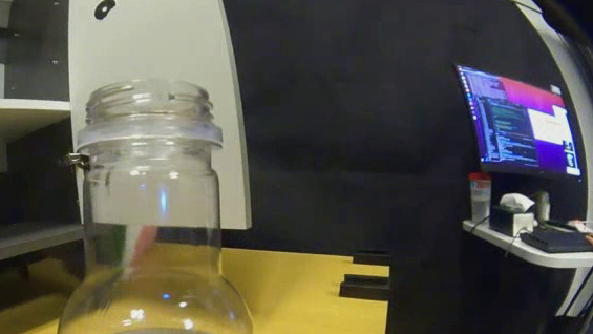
Prompt: How far does point (331, 21) sit from point (260, 320), in millimetres? Tell me briefly.
Response: 1265 mm

Prompt: For point (331, 21) and point (2, 233), which is farther from the camera? Answer in a sentence.
Response: It would be point (331, 21).

Prompt: checking depth order, point (355, 193) or point (260, 320) nearer the camera? Tell me briefly.
Response: point (260, 320)

Prompt: Tell me the distance from the camera to point (301, 66). I need it in millimetres. Answer in a sentence.
Response: Its depth is about 1305 mm.

